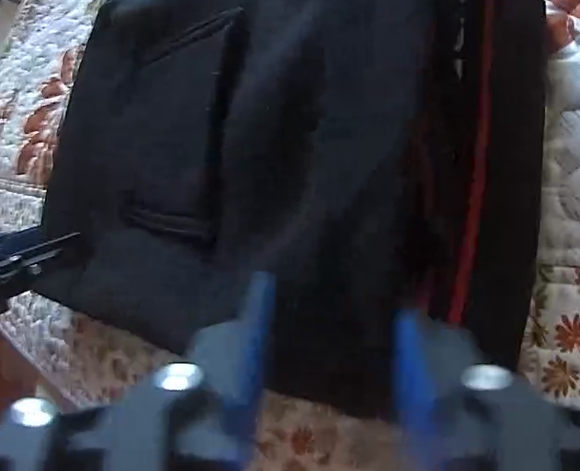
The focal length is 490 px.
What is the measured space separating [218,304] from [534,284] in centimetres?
11.5

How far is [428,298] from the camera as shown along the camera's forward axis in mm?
146

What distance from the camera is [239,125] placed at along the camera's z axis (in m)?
0.17

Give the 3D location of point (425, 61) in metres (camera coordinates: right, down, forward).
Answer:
(0.036, -0.046, 0.120)

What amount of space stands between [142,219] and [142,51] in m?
0.09

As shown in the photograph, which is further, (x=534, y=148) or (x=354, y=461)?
(x=354, y=461)

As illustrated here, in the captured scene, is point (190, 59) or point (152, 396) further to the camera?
point (190, 59)

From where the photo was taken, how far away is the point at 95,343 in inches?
12.07

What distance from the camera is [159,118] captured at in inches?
8.64

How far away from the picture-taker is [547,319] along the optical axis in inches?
5.96

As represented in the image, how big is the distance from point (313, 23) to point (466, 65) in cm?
5.3

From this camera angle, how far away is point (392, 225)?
130 millimetres

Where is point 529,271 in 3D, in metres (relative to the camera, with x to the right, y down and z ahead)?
(0.081, 0.014, 0.151)

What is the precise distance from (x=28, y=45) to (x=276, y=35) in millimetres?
582

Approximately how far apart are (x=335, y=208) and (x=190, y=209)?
0.260 feet

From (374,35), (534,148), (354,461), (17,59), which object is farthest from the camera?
(17,59)

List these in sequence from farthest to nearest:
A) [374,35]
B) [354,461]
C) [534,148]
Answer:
[354,461], [534,148], [374,35]

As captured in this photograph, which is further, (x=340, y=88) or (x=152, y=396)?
(x=340, y=88)

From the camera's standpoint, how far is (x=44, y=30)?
0.54m

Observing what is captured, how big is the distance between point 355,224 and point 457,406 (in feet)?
0.23

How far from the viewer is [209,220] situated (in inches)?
7.52

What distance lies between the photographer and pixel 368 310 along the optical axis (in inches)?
5.38

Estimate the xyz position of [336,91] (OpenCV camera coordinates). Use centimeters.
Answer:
(1.4, -4.3, 14.0)
